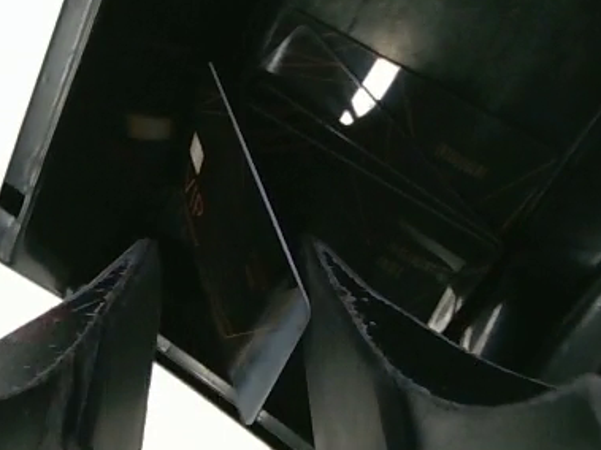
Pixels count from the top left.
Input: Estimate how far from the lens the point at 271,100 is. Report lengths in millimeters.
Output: 186 mm
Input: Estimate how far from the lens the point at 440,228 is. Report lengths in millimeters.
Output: 181 mm
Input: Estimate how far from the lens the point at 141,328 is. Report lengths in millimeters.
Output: 112 mm
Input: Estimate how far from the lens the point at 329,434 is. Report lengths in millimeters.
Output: 103 mm
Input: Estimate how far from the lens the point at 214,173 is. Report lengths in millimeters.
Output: 170 mm
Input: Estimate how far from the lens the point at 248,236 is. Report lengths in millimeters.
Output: 151 mm
